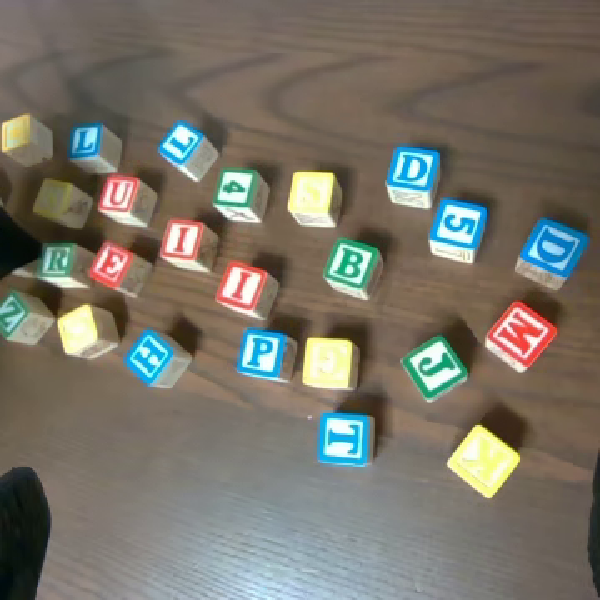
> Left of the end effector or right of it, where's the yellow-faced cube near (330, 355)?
Right.
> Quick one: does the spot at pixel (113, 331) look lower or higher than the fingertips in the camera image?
Higher.
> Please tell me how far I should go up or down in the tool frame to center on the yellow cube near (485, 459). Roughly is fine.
Down by 14 cm.
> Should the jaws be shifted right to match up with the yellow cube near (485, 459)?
Yes.
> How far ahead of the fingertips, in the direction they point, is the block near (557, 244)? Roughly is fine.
24 cm.
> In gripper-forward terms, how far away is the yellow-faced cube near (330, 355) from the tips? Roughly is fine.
23 cm.
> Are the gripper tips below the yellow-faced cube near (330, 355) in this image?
Yes.
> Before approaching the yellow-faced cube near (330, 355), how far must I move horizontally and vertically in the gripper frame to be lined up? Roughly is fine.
Right by 2 cm, down by 11 cm.
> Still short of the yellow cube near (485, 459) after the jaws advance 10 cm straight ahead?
Yes.
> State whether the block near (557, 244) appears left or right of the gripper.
Right.
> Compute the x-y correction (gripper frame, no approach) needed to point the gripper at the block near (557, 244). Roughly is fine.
Right by 15 cm, down by 3 cm.
